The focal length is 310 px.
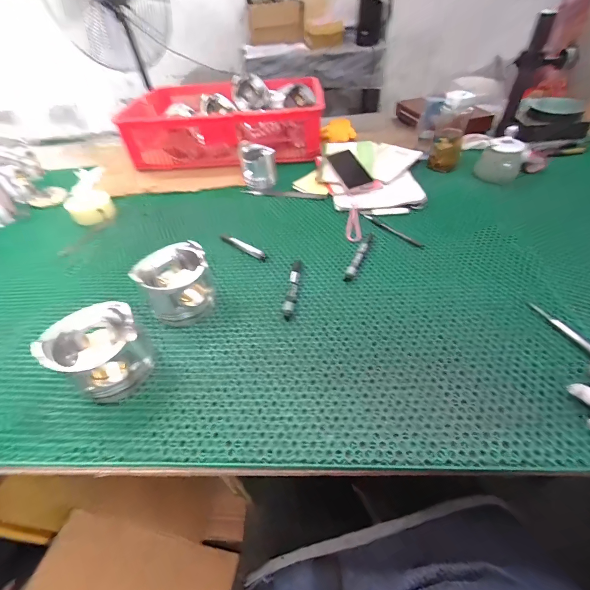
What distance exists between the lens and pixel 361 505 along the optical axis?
0.678 metres

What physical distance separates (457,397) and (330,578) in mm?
295

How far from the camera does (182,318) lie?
0.539 meters

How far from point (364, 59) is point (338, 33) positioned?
233mm

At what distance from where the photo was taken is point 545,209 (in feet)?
2.373

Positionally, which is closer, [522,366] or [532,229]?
[522,366]

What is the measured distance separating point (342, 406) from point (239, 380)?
5.92 inches

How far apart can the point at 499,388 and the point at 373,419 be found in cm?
17.8

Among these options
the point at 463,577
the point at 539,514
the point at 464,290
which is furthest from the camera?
the point at 539,514

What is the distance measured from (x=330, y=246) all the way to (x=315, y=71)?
5.622 feet

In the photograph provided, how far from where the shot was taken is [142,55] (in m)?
1.746

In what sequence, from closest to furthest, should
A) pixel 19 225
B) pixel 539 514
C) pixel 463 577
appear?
1. pixel 463 577
2. pixel 539 514
3. pixel 19 225

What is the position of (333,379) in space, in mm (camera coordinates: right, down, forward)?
(55, 121, 445)

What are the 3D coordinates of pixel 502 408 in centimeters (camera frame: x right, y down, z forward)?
(26.7, 14.6, 40.1)

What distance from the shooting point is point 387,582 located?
394 millimetres

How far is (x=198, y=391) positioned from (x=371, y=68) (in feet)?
6.410

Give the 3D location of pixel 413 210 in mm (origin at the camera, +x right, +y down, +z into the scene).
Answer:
(279, -198, 733)

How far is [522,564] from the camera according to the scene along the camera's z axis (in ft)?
1.279

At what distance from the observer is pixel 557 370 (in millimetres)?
428

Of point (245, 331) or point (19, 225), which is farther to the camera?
point (19, 225)

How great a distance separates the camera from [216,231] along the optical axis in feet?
2.368

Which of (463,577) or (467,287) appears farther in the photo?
(467,287)

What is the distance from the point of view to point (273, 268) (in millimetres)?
627
